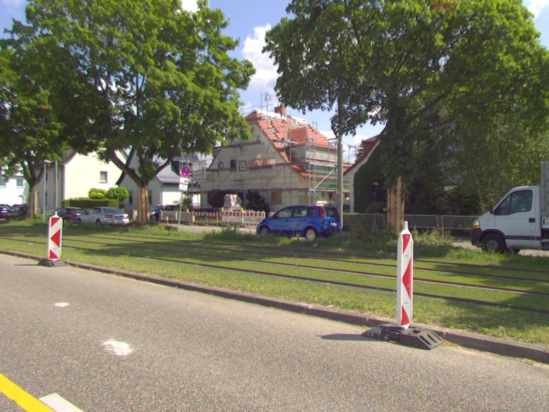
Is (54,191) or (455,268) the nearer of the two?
(455,268)

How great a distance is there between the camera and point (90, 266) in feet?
36.4

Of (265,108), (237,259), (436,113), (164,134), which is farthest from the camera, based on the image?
(265,108)

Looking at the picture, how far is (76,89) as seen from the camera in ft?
78.1

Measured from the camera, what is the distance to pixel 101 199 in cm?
5176

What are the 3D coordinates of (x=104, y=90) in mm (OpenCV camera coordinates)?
(-11323, -7460, 30853)

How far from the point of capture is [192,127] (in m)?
28.4

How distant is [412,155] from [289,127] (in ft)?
93.2

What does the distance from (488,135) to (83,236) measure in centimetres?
2049

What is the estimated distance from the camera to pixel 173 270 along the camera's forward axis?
35.6ft

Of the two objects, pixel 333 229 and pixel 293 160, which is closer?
pixel 333 229

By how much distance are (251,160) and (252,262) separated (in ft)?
90.1

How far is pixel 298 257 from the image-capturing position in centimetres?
1342

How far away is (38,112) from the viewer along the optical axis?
3657 centimetres

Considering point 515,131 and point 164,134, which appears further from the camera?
point 164,134

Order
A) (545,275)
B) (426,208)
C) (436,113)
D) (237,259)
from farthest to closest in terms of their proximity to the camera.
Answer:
(426,208)
(436,113)
(237,259)
(545,275)

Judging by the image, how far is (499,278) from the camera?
9588 mm

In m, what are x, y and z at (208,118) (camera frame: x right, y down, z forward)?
(-4.05, -5.27, 28.57)

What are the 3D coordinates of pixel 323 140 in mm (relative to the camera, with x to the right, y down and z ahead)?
(5039, -6521, 46824)

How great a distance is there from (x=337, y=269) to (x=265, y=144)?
94.9ft

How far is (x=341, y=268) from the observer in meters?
11.1

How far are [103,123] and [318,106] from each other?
13.3m

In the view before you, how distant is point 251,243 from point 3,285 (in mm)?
10794
